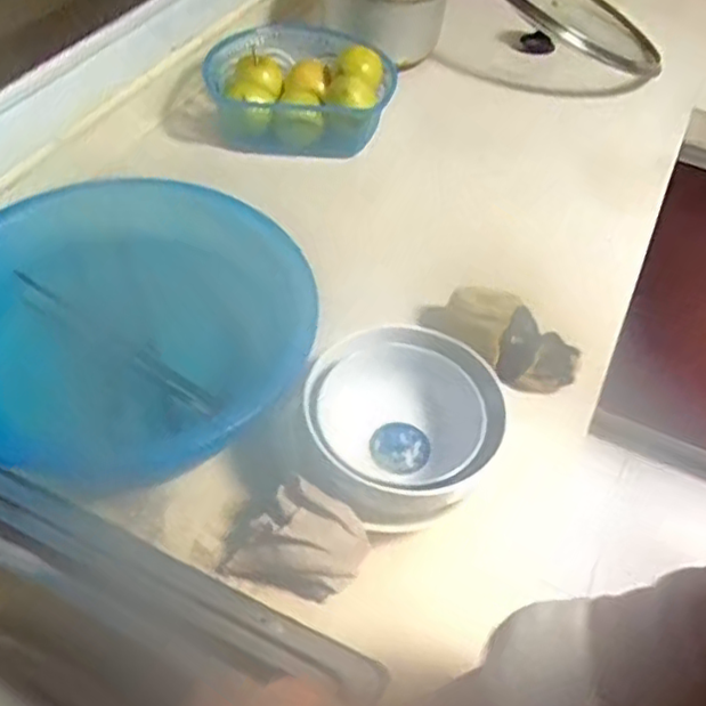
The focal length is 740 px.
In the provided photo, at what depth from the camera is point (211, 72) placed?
0.846m

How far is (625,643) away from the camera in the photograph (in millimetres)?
332

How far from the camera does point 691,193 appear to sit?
3.750ft

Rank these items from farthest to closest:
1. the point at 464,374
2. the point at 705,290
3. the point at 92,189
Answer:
the point at 705,290, the point at 92,189, the point at 464,374

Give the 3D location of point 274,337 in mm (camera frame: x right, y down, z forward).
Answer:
(-64, -13, 603)

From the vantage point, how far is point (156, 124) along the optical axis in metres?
0.883

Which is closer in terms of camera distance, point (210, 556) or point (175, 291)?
point (210, 556)

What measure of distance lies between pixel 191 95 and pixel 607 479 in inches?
47.79

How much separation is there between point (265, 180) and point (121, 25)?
23.5 cm

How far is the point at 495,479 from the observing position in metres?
1.669

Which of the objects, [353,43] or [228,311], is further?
[353,43]

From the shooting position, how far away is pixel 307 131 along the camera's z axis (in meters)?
0.857

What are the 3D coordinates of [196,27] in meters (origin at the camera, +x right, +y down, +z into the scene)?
(-0.196, -0.408, 0.930)

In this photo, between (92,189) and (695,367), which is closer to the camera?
(92,189)

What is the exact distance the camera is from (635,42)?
1.094 meters

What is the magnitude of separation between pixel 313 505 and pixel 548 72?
2.595ft

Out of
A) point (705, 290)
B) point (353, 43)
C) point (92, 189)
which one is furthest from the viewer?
point (705, 290)

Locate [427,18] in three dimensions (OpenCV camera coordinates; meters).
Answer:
(0.097, -0.439, 0.972)

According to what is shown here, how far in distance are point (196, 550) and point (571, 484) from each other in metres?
1.290

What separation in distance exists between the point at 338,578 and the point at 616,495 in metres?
1.300

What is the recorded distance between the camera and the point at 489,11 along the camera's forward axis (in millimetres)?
1029

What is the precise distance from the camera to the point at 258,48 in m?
0.875

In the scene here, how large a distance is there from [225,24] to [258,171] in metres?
0.208
